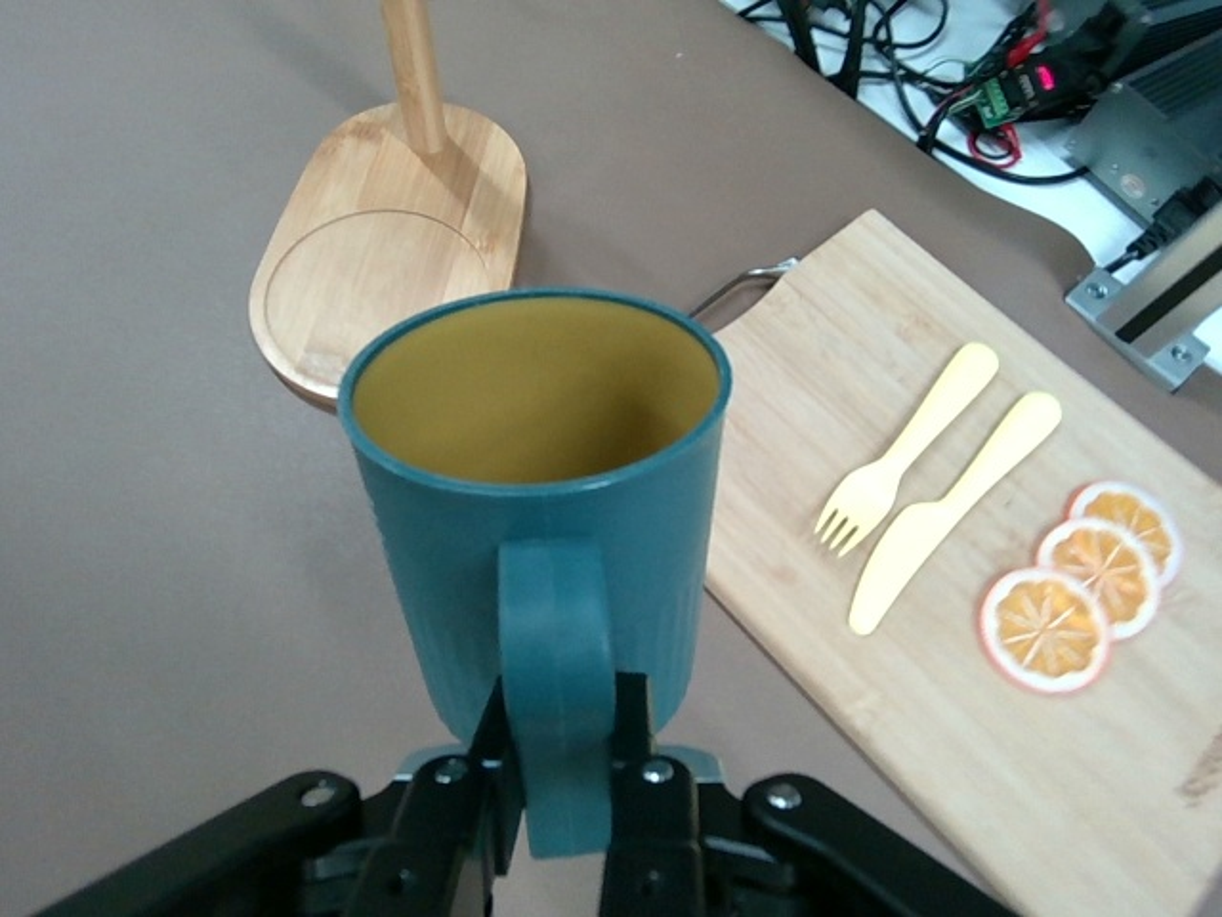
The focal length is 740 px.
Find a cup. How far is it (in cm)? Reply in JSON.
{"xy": [531, 430], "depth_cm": 20.0}
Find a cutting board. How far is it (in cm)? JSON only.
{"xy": [1079, 801], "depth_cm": 31.6}
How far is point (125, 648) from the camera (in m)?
0.33
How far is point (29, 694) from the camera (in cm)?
31.8
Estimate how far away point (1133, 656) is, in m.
0.34
